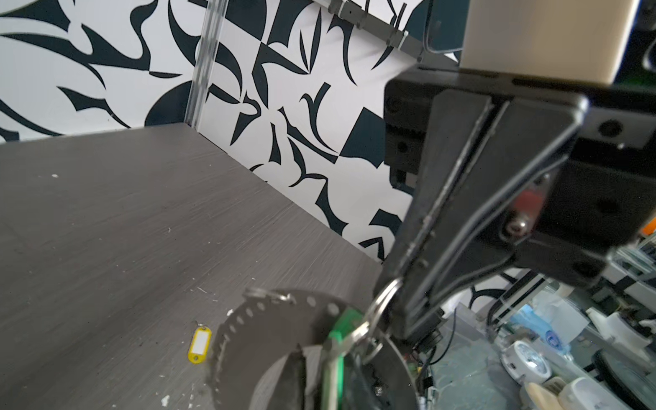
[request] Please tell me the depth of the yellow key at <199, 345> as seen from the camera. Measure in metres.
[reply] About 0.377 metres.
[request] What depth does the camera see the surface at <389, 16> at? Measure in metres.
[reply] About 0.630 metres.
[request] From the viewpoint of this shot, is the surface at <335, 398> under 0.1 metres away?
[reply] Yes.
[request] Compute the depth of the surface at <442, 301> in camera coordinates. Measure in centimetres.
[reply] About 9.7 centimetres.
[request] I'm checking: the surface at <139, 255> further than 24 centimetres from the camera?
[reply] Yes.
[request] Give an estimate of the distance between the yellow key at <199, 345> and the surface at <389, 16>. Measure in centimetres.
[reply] About 69.7 centimetres.
